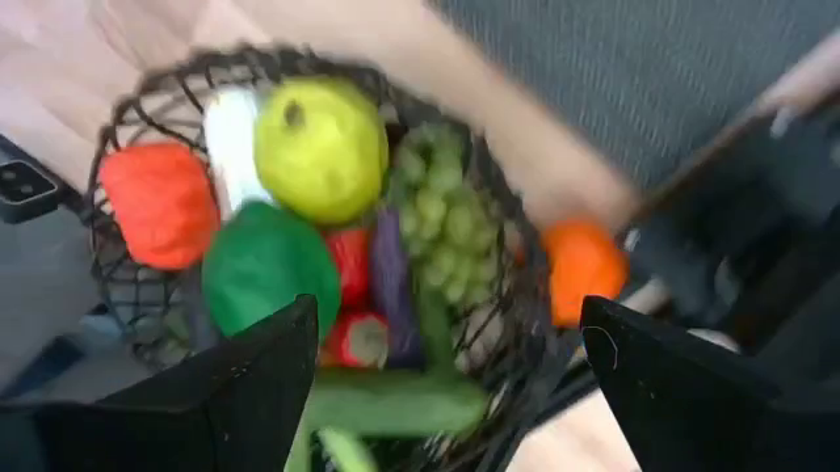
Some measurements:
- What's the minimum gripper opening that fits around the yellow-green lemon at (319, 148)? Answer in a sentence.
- It's about 6.7 cm across.
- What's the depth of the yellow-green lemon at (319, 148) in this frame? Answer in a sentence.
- The camera is 20.3 cm from the yellow-green lemon at (319, 148).
